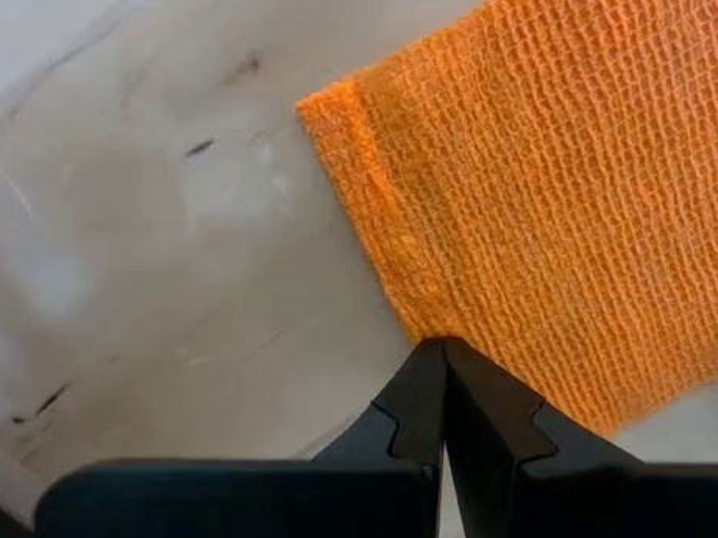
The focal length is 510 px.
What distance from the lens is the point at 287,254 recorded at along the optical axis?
0.323ft

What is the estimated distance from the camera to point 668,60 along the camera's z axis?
8.9 centimetres

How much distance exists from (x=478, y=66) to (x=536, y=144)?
0.018 meters

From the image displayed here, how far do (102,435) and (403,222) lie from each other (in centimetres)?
7.9

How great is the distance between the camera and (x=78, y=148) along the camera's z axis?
3.59 inches

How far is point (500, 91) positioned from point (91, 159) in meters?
0.073

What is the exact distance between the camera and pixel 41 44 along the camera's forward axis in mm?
86

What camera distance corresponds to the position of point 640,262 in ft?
0.329

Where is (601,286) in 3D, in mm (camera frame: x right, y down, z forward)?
(51, 4, 101)

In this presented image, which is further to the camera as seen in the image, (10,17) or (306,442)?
(306,442)

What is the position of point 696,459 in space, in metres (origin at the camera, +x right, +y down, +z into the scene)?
(0.087, 0.049, 0.122)

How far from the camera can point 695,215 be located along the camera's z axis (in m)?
0.098

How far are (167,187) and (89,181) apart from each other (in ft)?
0.043

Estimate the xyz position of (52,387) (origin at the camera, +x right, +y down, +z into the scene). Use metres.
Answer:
(-0.063, 0.024, 0.108)

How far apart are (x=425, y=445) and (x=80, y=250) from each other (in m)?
0.074

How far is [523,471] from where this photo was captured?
0.182 feet

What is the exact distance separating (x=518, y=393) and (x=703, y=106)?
6.7 centimetres

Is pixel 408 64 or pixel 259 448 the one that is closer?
pixel 408 64

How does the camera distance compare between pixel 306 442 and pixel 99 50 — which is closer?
pixel 99 50

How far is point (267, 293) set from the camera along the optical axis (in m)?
0.101

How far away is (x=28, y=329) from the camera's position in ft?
0.337
